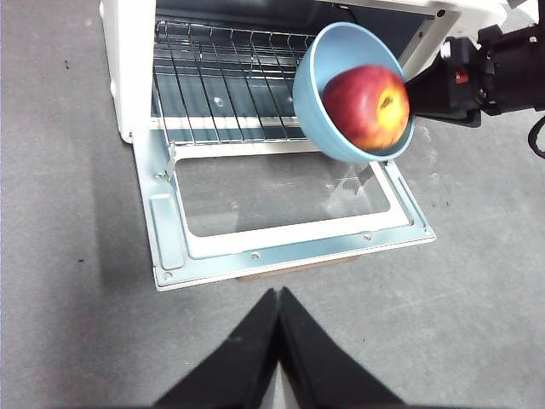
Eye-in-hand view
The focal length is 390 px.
1. Camera-to-blue bowl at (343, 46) range? Use cm.
37.7 centimeters
2. How far do I need to slide sideways to line up with the cream Toshiba oven? Use cm.
Left 4.1 centimeters
3. What lateral offset separates the blue bowl from the gripper's fingertips? Use cm.
Right 6.2 centimeters
4. Fingertips: closer than 11 centimeters to the apple? Return a boolean.
False
5. Estimate the distance between the camera and the cream Toshiba oven. Use cm.
42.5 centimeters
